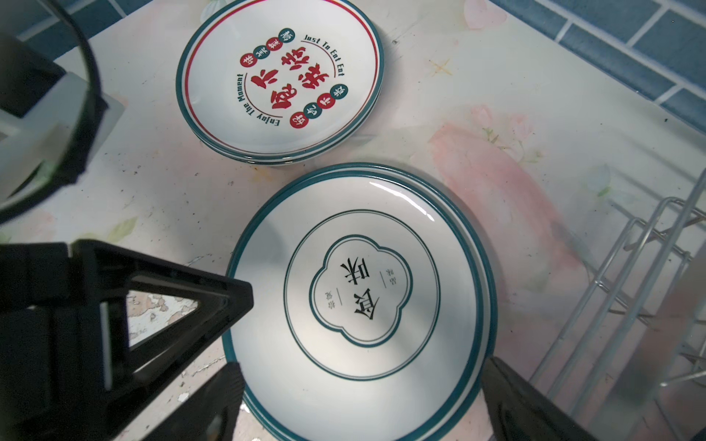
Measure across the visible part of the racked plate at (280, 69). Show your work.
Real size ≈ 19.6 cm
Edge pixels: (176, 82), (381, 82)
Size in pixels = 381 - 176 = 205 px
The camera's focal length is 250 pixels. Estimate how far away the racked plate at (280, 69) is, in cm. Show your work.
Distance from the camera = focal length × real size / size in pixels = 250 × 19.6 / 205 = 23.9 cm
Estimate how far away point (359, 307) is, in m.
0.185
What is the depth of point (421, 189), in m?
0.200
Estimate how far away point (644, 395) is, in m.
0.180
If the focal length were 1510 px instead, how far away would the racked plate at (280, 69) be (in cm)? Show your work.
Distance from the camera = focal length × real size / size in pixels = 1510 × 19.6 / 205 = 144.4 cm
